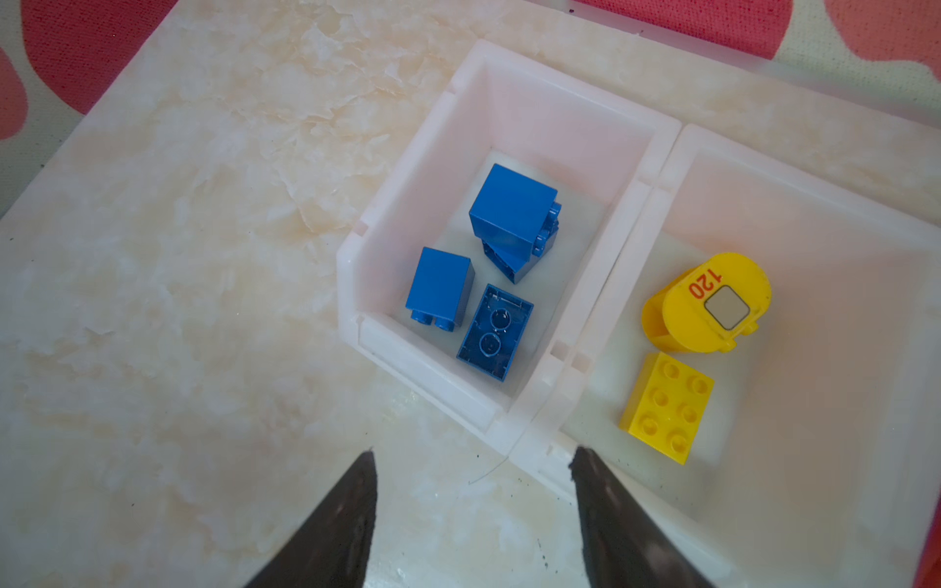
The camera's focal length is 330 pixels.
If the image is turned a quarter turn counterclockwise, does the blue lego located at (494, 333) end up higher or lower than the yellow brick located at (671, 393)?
lower
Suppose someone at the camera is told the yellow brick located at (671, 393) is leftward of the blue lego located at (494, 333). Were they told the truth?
no
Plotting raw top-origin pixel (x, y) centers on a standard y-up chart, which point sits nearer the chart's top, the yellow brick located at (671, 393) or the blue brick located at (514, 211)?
the yellow brick
